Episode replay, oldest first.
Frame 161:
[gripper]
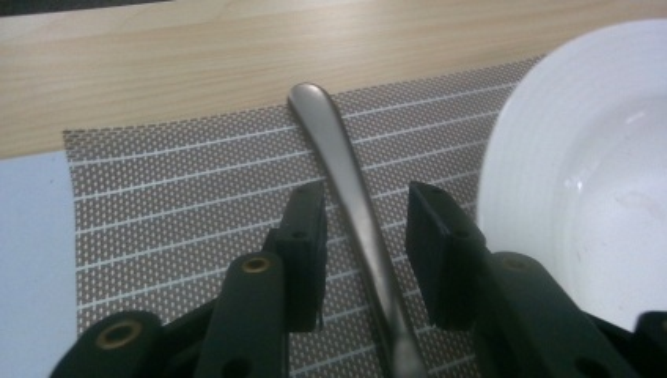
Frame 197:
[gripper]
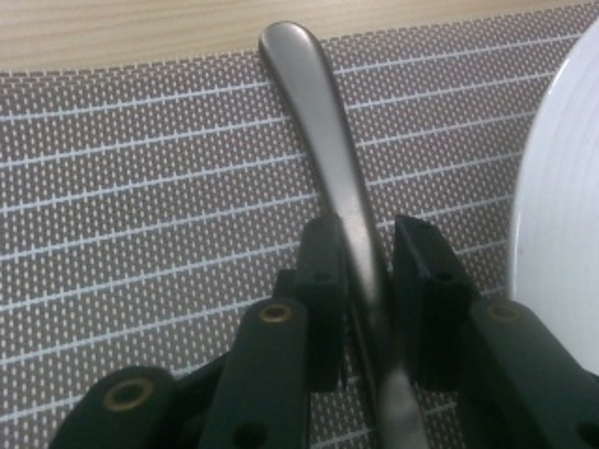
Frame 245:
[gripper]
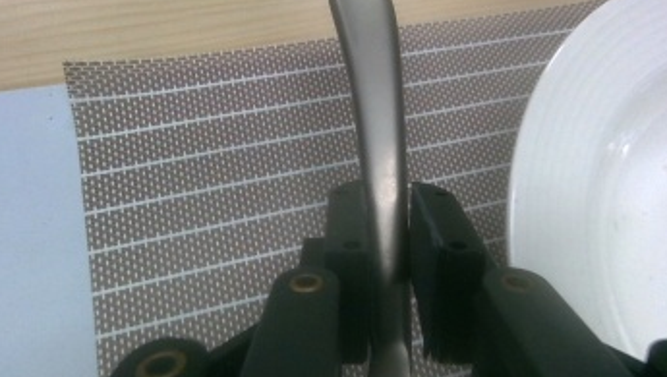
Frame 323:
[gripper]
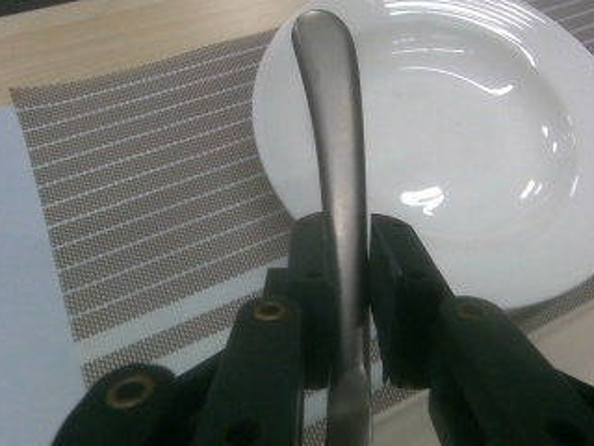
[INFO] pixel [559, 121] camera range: 23 cm
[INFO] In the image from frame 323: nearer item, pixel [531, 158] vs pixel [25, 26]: Pixel [531, 158]
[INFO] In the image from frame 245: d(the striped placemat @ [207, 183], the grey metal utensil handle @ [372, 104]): 7 cm
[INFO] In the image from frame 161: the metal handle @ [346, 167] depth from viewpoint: 13 cm
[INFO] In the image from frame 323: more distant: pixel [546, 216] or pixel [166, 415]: Pixel [546, 216]
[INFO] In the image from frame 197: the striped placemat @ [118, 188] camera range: 11 cm
